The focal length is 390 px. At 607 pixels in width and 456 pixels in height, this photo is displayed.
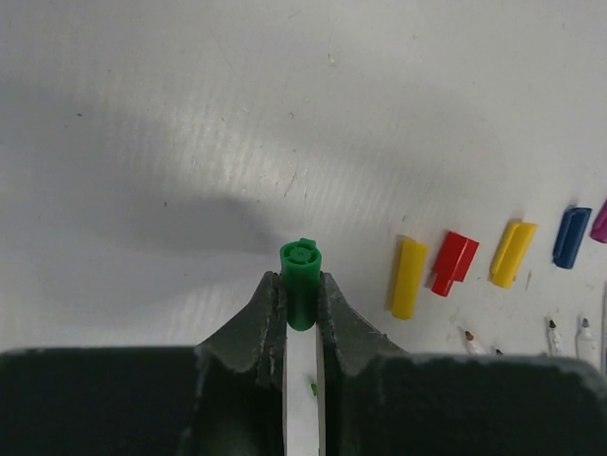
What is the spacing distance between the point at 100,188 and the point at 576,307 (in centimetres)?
33.4

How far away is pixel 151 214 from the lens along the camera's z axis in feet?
0.443

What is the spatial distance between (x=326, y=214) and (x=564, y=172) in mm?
170

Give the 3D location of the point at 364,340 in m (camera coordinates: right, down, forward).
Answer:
(0.013, 0.024, 0.081)

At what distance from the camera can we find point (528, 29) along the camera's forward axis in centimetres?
19.0

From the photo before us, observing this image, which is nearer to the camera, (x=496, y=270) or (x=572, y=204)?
(x=496, y=270)

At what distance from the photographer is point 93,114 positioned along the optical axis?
119 millimetres

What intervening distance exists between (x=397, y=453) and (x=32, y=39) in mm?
133

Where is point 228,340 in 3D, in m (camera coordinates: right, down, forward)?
(-0.016, 0.024, 0.081)

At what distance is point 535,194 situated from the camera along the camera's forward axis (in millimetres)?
231

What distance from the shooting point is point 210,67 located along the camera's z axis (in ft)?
0.427

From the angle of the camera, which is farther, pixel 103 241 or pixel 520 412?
pixel 103 241

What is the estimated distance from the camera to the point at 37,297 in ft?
0.413

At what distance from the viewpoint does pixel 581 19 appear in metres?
0.205

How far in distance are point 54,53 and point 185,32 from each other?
0.125 feet

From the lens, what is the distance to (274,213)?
0.156 metres

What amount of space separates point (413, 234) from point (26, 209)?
0.161 meters

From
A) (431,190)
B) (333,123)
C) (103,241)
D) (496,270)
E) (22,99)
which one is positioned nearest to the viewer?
(22,99)

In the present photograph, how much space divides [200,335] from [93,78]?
0.328 feet

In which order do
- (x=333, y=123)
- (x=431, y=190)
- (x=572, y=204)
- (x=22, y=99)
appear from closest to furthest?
(x=22, y=99) → (x=333, y=123) → (x=431, y=190) → (x=572, y=204)

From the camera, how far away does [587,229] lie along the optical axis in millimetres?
271

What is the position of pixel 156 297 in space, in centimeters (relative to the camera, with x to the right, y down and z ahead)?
(-5.5, 2.6, 14.4)

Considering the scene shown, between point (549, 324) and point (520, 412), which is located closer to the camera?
point (520, 412)
